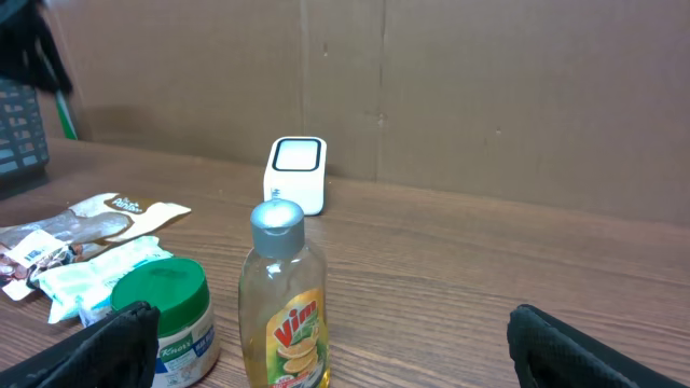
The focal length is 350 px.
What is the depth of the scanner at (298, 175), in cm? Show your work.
Physical size ≈ 9.0 cm
Opposite edges: (264, 174), (325, 177)
Apparent size = √((325 − 264)² + (177 − 174)²) = 61 px
Distance from the camera = focal length × physical size ÷ apparent size = 350 × 9.0 ÷ 61 = 51.6 cm
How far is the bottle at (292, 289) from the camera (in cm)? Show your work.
Physical size ≈ 5.4 cm
Opposite edges: (238, 291), (325, 289)
Apparent size = √((325 − 238)² + (291 − 289)²) = 87 px
Distance from the camera = focal length × physical size ÷ apparent size = 350 × 5.4 ÷ 87 = 21.7 cm
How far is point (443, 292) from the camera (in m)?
0.378
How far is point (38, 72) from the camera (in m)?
0.383
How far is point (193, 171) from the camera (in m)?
0.693
